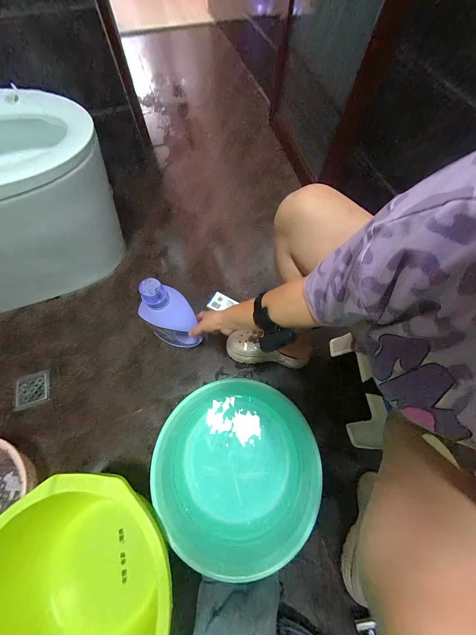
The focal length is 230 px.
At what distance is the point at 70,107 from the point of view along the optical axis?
55.6 cm

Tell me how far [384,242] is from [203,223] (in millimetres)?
961

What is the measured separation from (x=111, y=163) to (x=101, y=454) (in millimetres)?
996

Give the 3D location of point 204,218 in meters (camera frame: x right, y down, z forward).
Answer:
(-0.155, -0.449, 1.054)

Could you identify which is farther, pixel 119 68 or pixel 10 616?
pixel 119 68

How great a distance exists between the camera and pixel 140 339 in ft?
2.580

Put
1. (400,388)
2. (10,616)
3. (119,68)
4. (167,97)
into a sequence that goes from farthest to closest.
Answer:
(167,97) → (119,68) → (10,616) → (400,388)

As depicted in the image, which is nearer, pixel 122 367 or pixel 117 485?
pixel 117 485

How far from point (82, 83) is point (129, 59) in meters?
1.154

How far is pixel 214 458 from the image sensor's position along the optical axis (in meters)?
0.637

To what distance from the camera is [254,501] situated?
576 millimetres

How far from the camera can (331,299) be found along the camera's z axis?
33.2 centimetres

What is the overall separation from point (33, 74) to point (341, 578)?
1635 mm

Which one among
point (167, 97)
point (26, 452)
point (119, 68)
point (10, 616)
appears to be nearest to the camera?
point (10, 616)

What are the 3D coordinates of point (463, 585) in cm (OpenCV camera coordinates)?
(21.6, 25.6, 22.1)

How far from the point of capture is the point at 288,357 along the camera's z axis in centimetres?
69.8

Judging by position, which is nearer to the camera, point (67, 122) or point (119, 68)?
point (67, 122)

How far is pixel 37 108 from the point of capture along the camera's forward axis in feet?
1.850

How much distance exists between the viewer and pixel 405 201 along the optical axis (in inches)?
8.59

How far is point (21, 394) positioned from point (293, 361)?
2.782 feet

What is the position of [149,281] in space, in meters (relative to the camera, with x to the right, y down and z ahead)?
(-0.200, -0.081, 0.525)

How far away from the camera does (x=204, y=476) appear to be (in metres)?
0.609

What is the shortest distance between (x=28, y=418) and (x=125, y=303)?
17.37 inches
